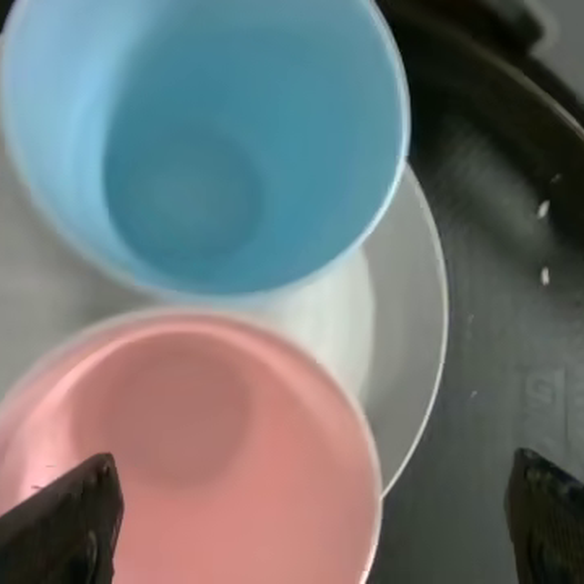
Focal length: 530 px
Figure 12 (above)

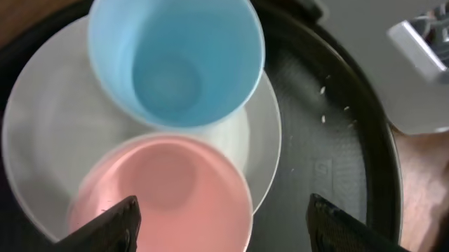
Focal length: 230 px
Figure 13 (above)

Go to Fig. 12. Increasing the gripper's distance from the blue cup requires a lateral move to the right.
